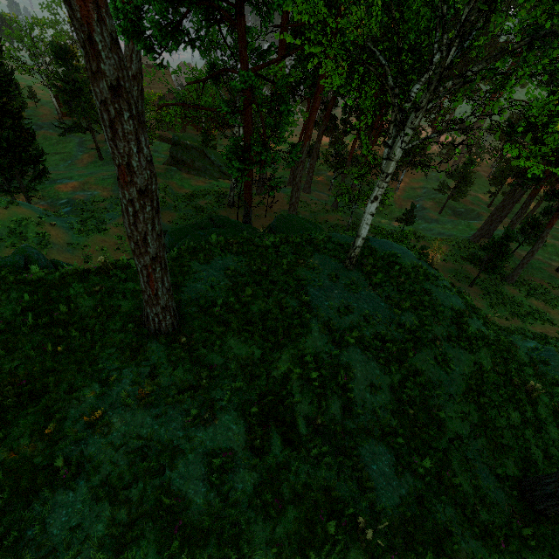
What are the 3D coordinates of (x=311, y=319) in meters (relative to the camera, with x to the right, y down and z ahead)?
(1.14, 1.42, 9.98)

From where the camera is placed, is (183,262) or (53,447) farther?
(183,262)

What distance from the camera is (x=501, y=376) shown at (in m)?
12.5

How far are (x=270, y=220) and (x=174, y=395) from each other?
27144 millimetres

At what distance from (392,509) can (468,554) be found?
2.41 meters

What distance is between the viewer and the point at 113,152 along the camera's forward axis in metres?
5.15

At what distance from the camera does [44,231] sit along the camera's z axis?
20453 millimetres

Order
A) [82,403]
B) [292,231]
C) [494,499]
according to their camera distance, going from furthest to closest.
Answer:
[292,231]
[494,499]
[82,403]

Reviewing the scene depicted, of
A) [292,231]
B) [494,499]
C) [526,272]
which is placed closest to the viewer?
[494,499]

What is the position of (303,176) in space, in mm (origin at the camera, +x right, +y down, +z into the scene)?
(4074, -17407, 47406)

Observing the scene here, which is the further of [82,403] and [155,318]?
[155,318]

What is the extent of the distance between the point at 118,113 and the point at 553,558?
1584 centimetres

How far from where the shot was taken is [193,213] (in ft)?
102

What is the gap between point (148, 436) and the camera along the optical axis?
657 cm

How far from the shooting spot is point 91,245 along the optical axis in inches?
863

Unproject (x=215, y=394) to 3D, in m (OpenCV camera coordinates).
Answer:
(-1.72, 3.07, 7.47)

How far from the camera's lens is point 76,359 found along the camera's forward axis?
7.60 m

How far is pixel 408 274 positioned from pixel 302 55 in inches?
1140

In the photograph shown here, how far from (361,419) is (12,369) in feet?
32.3

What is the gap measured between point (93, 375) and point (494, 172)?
53354 millimetres

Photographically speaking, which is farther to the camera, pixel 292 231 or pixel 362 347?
pixel 292 231

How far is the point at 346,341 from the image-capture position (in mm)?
9750

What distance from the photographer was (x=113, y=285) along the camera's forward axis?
9.69 m
